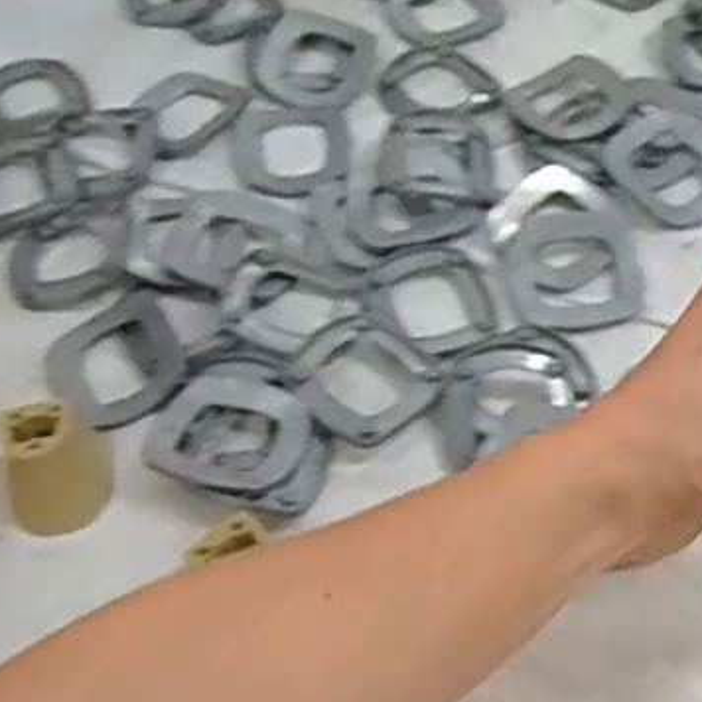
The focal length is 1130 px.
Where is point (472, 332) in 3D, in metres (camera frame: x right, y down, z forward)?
(0.055, -0.008, 0.512)

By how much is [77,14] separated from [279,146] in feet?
0.568

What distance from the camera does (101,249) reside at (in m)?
0.543

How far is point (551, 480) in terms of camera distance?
28.1cm

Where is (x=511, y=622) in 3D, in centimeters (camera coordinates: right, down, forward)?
(4.1, 6.9, 28.2)

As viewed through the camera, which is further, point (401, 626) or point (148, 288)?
point (148, 288)

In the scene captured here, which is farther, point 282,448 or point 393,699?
point 282,448

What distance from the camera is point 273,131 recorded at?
60.6 centimetres

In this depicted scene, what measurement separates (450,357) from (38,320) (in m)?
0.196

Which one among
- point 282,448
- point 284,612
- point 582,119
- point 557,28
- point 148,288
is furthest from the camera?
point 557,28

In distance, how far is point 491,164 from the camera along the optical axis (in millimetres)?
572

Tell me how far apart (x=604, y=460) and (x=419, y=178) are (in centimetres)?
30.8

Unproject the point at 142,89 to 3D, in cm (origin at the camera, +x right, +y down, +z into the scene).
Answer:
(-11.1, -14.1, 63.4)

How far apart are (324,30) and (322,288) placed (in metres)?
0.182

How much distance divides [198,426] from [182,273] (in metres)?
0.087

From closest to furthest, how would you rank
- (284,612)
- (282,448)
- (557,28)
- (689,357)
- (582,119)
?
(284,612)
(689,357)
(282,448)
(582,119)
(557,28)

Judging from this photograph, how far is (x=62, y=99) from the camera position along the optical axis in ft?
2.046

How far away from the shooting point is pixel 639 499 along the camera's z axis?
0.285 m

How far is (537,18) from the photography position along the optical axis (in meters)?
0.657

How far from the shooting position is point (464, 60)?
2.054 ft

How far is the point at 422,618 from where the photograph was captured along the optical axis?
0.267m

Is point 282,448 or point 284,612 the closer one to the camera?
point 284,612

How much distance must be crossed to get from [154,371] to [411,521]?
24.9cm
